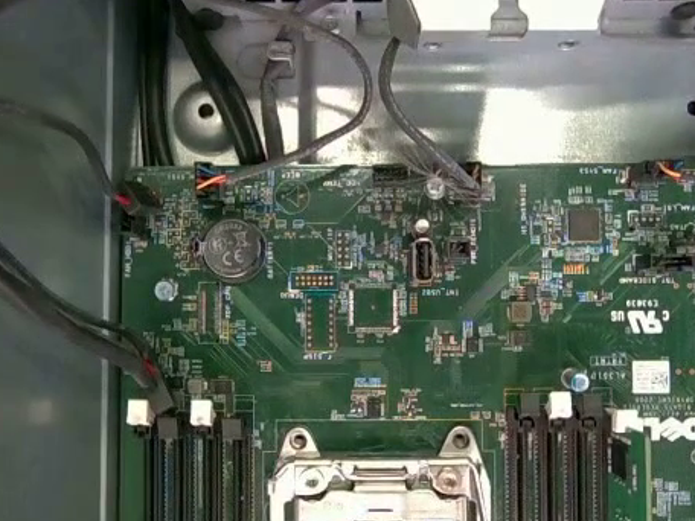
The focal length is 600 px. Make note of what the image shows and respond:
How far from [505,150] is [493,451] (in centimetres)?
11.0

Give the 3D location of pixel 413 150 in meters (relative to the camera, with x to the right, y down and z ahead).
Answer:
(0.025, -0.041, 0.225)

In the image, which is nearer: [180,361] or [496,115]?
[180,361]

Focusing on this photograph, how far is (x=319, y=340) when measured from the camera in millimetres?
208

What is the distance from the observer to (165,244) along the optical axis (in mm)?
214

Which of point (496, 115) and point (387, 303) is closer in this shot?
point (387, 303)

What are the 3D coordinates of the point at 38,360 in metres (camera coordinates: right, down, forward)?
(-0.084, 0.027, 0.163)

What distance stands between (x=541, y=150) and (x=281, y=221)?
0.101m

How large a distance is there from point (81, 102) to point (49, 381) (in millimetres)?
86

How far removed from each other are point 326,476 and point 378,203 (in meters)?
0.095

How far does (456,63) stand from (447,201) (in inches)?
2.28

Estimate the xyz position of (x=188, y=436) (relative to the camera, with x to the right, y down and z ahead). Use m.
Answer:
(-0.053, 0.059, 0.200)

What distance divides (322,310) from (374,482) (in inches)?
2.38

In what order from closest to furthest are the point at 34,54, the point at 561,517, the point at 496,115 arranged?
1. the point at 34,54
2. the point at 561,517
3. the point at 496,115

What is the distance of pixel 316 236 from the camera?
0.212m

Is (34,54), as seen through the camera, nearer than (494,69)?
Yes

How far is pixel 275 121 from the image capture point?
23.1 cm

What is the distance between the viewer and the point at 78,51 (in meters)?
0.190

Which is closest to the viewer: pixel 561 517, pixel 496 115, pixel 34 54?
pixel 34 54

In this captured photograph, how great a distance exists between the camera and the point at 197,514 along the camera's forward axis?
0.201 m

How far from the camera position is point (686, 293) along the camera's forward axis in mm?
206

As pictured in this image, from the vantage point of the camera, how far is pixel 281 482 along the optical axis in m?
0.200

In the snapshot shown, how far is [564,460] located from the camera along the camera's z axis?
0.197 meters
